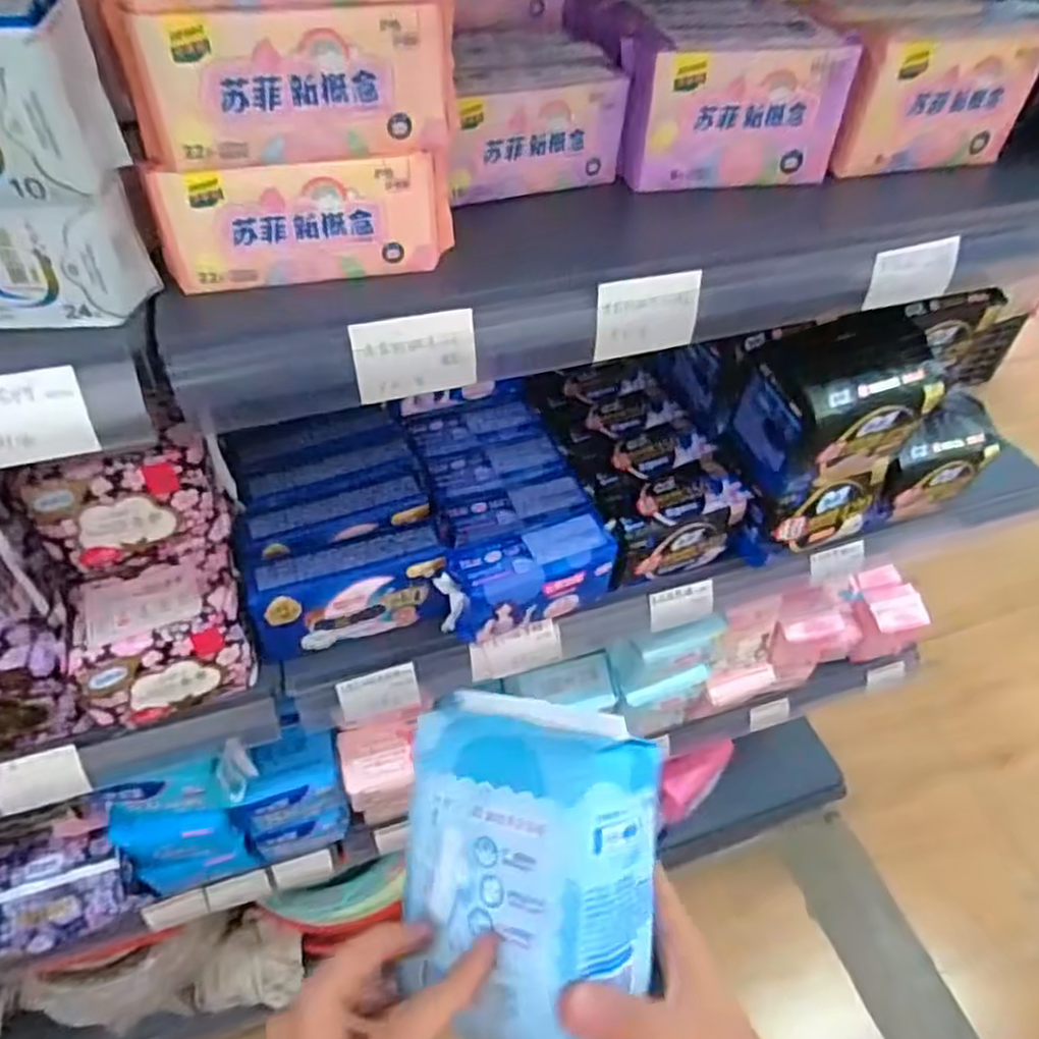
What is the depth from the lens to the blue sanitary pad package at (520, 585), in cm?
65.5
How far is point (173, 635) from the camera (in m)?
0.565
